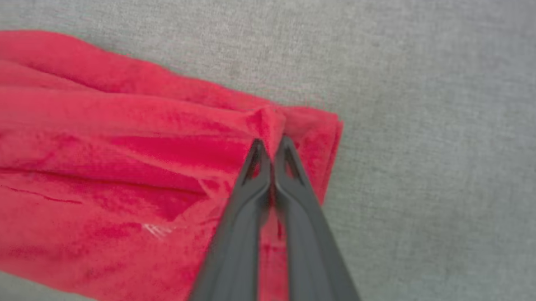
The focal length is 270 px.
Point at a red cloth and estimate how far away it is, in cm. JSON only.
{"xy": [52, 153], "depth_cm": 15.3}
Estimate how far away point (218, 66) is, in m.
0.158
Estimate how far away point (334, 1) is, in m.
0.158
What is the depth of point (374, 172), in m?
0.151
